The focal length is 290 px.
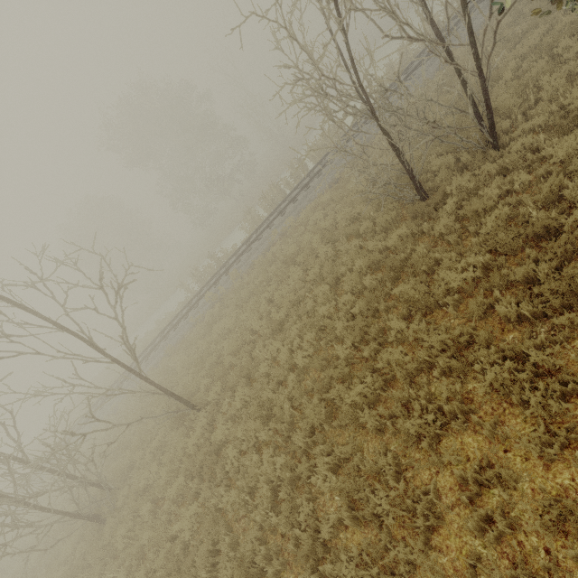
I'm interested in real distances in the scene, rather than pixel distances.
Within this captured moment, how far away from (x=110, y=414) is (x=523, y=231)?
72.2 ft

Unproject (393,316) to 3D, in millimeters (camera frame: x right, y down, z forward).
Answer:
(2233, 590, 6188)

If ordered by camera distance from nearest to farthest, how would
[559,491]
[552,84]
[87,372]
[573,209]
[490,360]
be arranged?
[559,491] → [490,360] → [573,209] → [552,84] → [87,372]

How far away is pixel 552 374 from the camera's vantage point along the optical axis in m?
3.91

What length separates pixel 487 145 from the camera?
25.5 ft

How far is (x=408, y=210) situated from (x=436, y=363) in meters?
4.75

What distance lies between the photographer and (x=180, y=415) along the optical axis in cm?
1032

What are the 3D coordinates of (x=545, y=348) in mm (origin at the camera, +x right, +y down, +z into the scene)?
(3653, 841, 4109)

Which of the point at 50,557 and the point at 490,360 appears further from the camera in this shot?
the point at 50,557

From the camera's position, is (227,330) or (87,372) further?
(87,372)

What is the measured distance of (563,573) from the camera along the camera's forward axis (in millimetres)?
2863

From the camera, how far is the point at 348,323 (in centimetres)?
692

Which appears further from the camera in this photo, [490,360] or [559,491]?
[490,360]

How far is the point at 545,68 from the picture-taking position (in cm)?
747

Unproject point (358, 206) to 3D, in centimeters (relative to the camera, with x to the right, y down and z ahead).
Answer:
(263, -311, 1086)

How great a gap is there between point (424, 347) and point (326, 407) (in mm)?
2536

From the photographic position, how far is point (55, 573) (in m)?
9.42

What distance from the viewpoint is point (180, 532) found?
712cm

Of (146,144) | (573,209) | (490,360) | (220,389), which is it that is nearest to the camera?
(490,360)

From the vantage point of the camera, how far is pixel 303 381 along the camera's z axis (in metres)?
7.50

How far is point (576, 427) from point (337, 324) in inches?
167

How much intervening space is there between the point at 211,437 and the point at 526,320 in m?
7.97
